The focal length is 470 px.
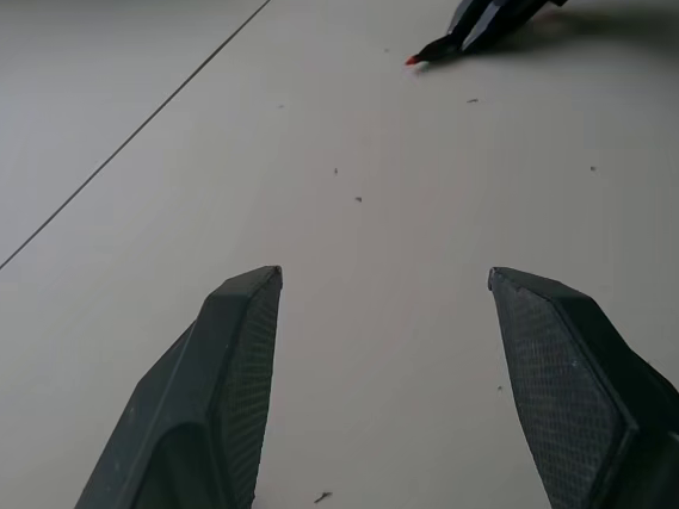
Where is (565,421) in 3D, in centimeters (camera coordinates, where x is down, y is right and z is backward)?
(2.5, 3.4, -7.0)

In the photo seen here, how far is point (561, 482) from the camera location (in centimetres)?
7.2

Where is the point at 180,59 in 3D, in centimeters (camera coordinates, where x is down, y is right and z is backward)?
(-11.9, -9.6, -28.1)

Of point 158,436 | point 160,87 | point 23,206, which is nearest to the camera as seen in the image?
point 158,436

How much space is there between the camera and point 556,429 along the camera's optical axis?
73mm

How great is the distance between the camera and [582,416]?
2.59 inches

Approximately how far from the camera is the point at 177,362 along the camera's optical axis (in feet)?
0.22

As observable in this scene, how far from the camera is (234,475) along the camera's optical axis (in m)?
0.07

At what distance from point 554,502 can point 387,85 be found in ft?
0.78

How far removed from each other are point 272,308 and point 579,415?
5.6 cm

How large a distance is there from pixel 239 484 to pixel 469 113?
235mm

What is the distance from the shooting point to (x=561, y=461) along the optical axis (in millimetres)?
72

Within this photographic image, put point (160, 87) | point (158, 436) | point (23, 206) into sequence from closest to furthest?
1. point (158, 436)
2. point (23, 206)
3. point (160, 87)

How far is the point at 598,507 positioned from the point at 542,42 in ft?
1.01

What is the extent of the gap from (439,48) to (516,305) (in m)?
0.23

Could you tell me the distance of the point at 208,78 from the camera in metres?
0.27

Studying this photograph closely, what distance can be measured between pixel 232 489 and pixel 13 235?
0.19 metres

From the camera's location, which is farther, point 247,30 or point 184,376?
point 247,30

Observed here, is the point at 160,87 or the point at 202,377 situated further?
the point at 160,87

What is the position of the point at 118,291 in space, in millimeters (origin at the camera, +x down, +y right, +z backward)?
(15, -89, -190)

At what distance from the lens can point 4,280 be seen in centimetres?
19.2

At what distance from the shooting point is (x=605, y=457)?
61 millimetres
